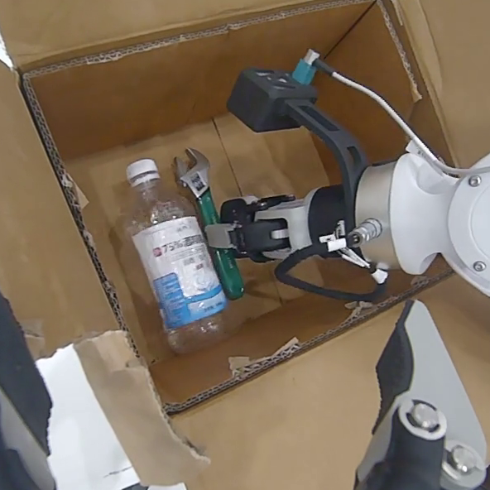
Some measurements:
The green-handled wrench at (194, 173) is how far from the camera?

Roughly 396 millimeters from the viewpoint.

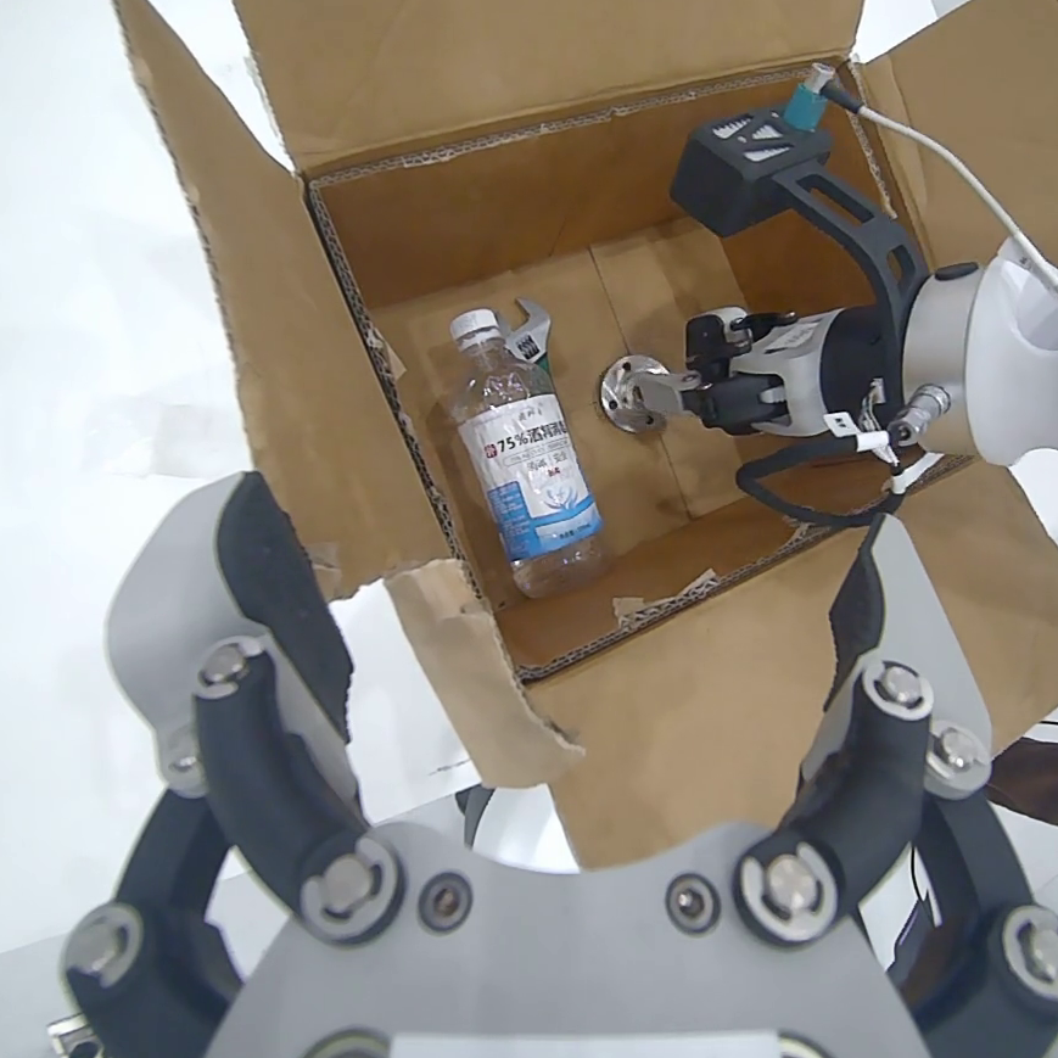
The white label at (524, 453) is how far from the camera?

Roughly 347 millimeters from the viewpoint.

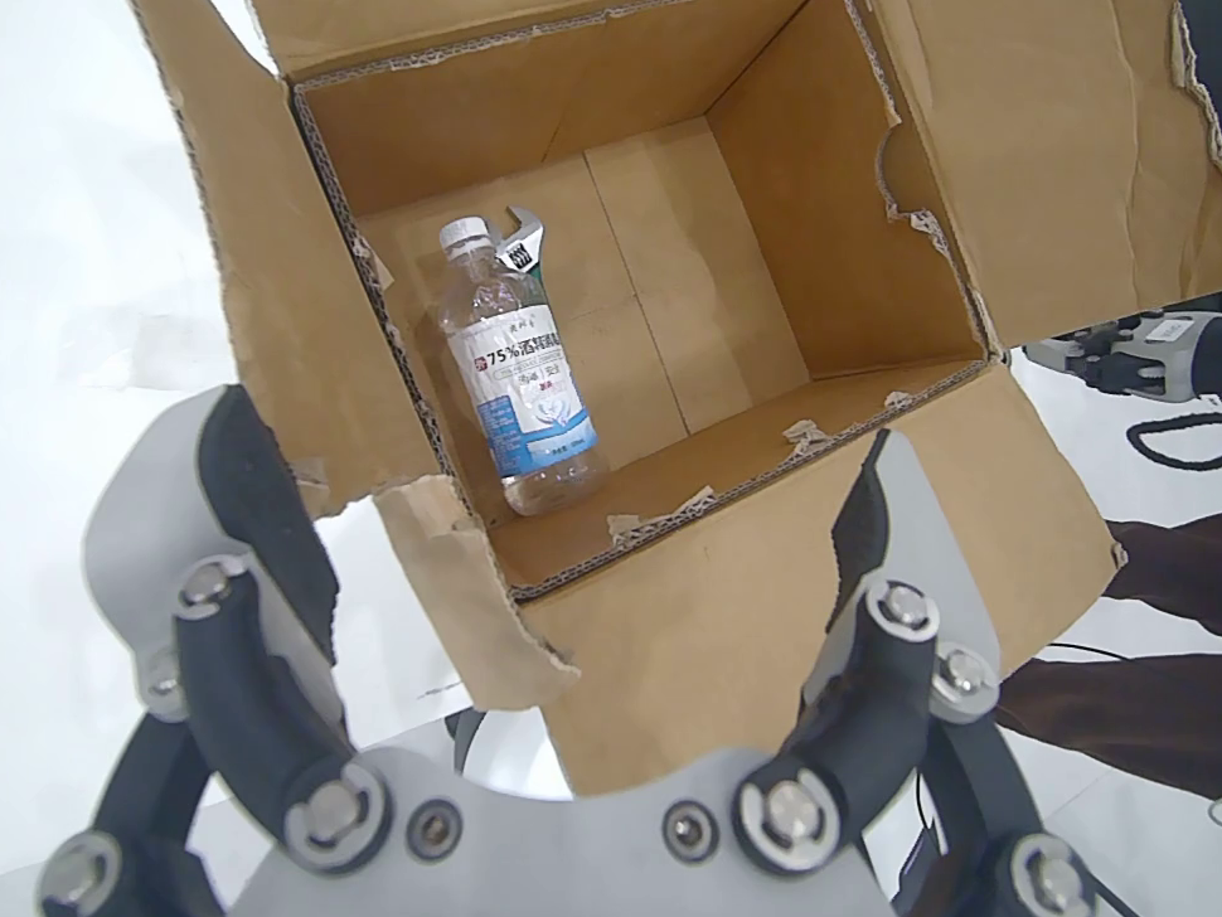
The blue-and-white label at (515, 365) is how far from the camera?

Roughly 347 millimeters from the viewpoint.

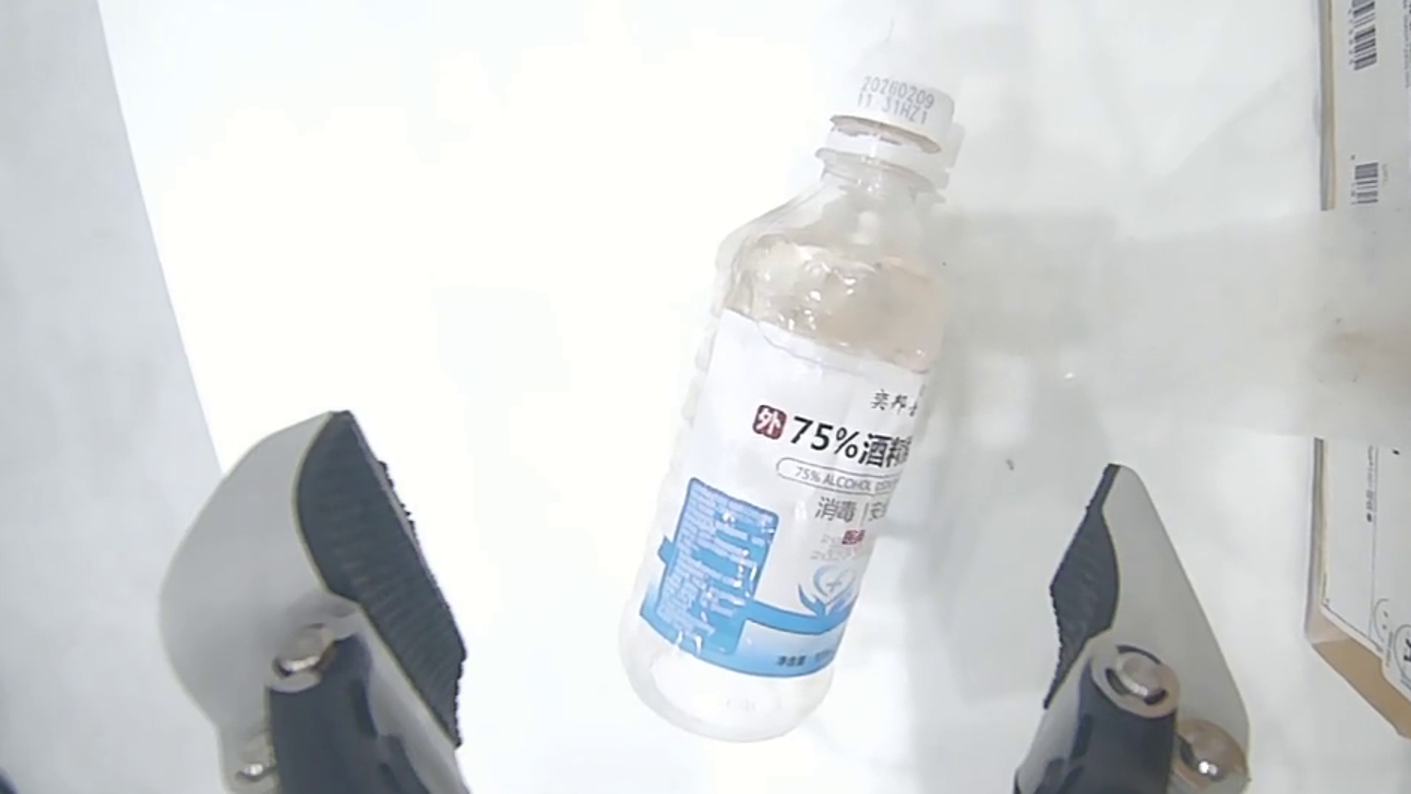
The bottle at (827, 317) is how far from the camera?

Roughly 165 millimeters from the viewpoint.

